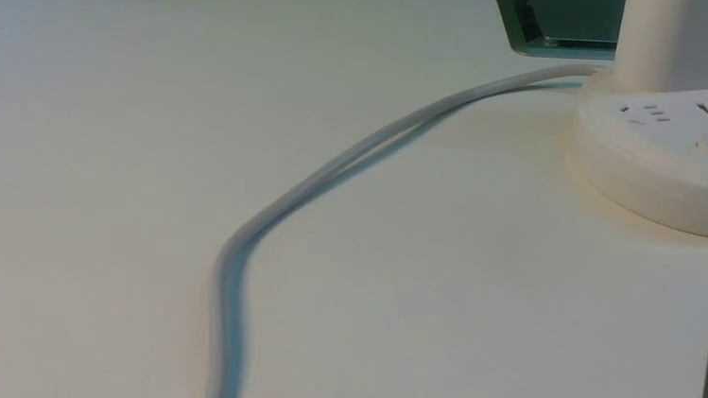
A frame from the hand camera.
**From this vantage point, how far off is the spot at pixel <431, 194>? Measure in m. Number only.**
0.398

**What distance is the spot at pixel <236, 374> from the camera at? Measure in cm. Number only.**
31.0

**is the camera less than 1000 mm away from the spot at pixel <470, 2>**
Yes.

